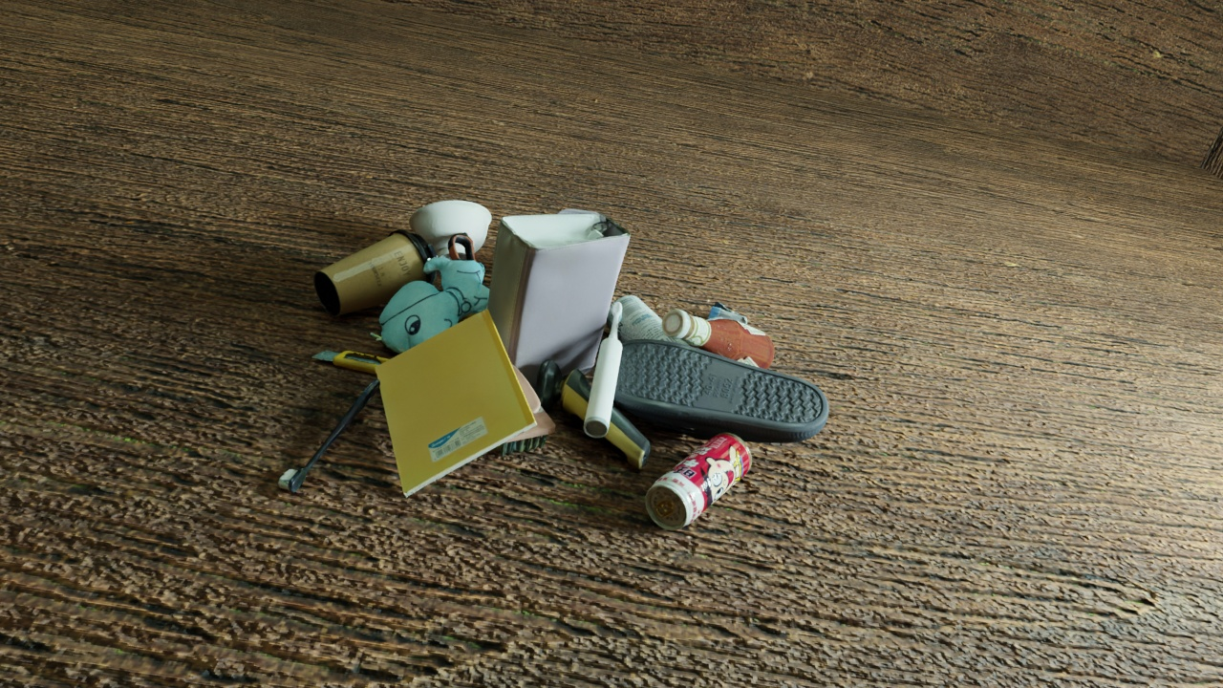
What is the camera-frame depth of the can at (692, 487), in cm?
90.4
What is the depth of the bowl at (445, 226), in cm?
125.9
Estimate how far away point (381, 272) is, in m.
1.075
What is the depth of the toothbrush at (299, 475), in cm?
88.2
